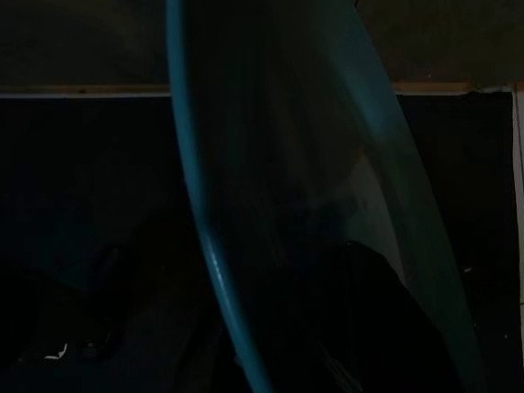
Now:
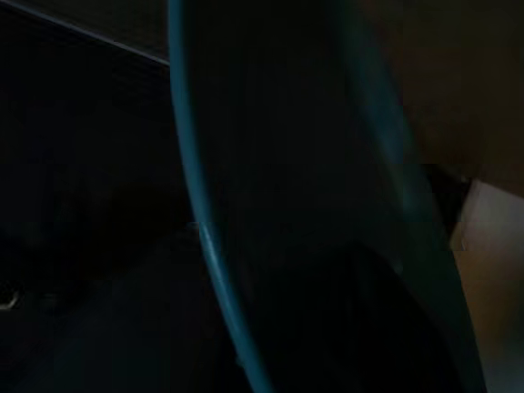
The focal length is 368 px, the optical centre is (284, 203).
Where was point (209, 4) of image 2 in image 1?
on the gripper
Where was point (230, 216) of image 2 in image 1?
on the gripper
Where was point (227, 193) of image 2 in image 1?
on the gripper
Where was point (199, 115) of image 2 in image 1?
on the gripper
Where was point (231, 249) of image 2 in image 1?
on the gripper
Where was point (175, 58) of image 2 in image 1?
on the gripper
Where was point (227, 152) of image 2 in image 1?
on the gripper
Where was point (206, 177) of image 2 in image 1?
on the gripper
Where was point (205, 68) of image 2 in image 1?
on the gripper
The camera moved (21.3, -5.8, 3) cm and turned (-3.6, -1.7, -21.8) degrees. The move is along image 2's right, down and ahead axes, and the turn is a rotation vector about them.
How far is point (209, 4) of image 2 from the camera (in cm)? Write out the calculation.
In image 1: it moves with the camera, so can't triangulate
Estimated depth ≈ 8.5 cm
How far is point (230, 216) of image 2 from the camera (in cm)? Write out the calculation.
In image 1: it moves with the camera, so can't triangulate
Estimated depth ≈ 7.4 cm
